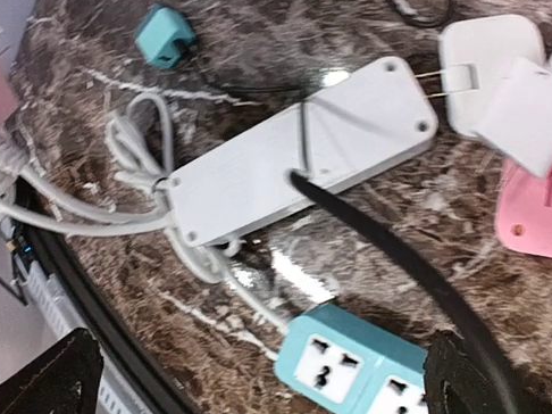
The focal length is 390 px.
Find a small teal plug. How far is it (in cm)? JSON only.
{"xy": [162, 38], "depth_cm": 30.0}
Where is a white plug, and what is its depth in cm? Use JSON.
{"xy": [490, 56], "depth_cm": 17.5}
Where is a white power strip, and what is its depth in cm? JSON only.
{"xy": [295, 154], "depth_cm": 20.7}
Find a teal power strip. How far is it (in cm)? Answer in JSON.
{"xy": [366, 371], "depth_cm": 18.2}
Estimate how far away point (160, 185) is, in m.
0.28
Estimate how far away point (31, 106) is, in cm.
50.3
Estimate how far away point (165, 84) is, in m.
0.33
